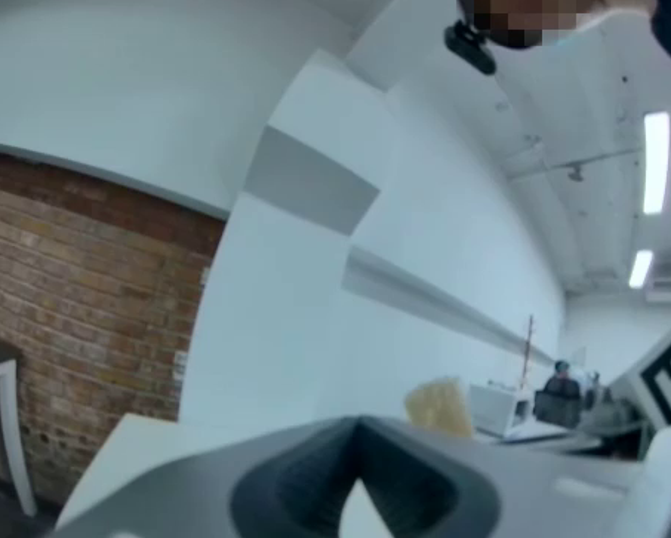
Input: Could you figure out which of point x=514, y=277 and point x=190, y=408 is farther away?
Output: Point x=514, y=277.
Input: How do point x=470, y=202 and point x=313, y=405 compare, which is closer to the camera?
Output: Point x=313, y=405.
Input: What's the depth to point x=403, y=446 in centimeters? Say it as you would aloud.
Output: Six centimetres.
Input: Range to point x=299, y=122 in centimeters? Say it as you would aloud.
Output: Sixty-one centimetres.
